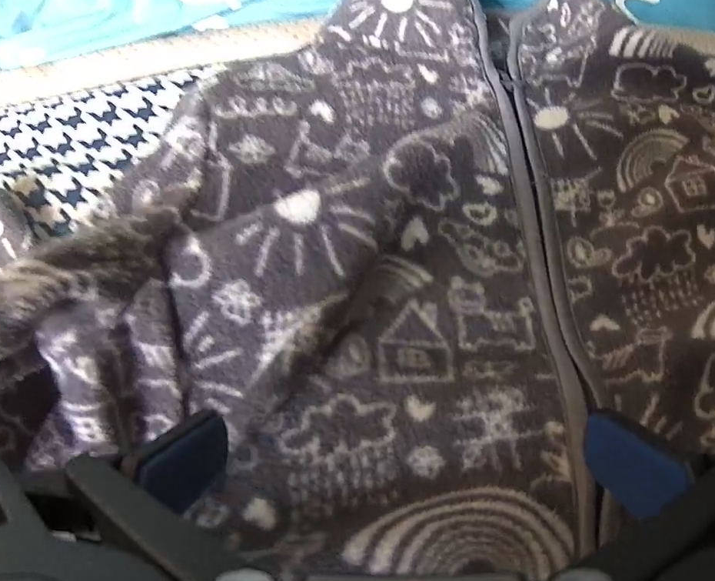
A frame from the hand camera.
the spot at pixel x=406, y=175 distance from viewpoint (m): 0.212
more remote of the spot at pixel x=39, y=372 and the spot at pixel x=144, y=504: spot at pixel x=39, y=372
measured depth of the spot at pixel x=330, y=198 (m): 0.199
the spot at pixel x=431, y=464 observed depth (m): 0.172
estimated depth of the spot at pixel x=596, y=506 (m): 0.153
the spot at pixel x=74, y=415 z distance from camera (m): 0.162
